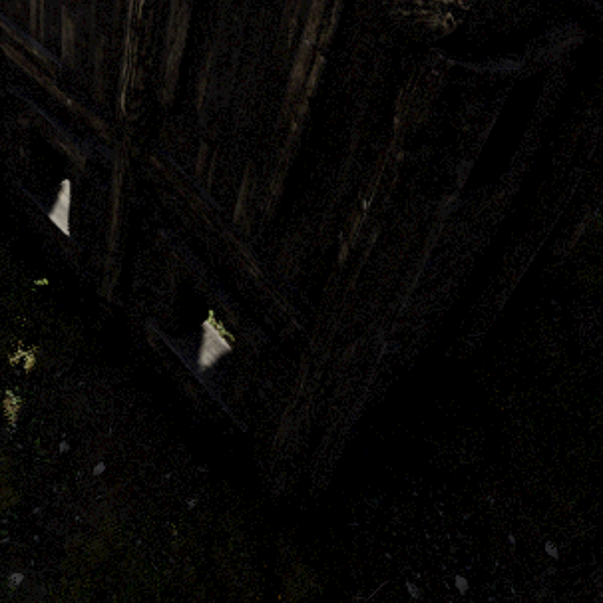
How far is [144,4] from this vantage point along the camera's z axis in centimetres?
421

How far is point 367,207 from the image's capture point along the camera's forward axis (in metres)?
3.65

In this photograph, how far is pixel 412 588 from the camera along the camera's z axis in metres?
5.89

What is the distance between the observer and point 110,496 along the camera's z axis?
5767 mm

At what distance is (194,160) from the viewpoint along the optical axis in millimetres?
4729

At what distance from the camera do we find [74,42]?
204 inches
